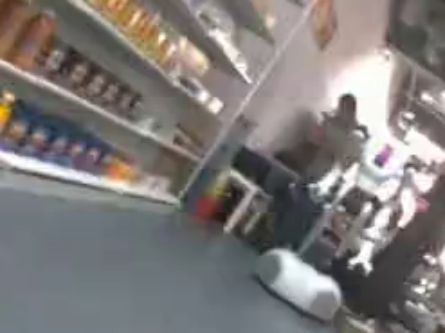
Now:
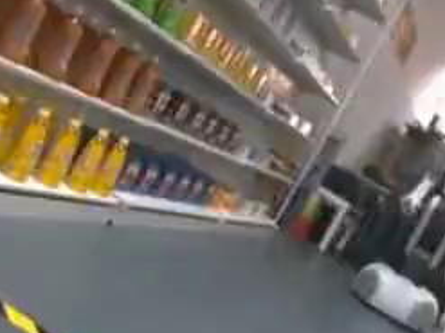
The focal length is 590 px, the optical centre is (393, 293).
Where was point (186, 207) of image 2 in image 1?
[78, 175]
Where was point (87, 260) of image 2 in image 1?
out of view
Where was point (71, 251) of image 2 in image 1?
out of view
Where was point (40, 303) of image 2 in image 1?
out of view
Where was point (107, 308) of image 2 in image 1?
out of view
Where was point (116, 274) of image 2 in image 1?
out of view
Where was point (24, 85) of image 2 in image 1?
out of view
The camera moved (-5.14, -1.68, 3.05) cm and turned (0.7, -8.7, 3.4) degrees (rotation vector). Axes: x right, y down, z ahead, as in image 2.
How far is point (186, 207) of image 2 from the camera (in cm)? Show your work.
Same point in image 1: (78, 175)
Lens distortion: small
With the camera's turn undone = (78, 175) rotated by (-0.7, 8.7, -3.4) degrees = (180, 205)
Disparity in x = 180 - 186 = -6 px, too small to triangulate
Estimated depth: about 330.1 cm
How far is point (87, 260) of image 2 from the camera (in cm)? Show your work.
Same point in image 1: out of view, so can't triangulate
Estimated depth: about 194.7 cm
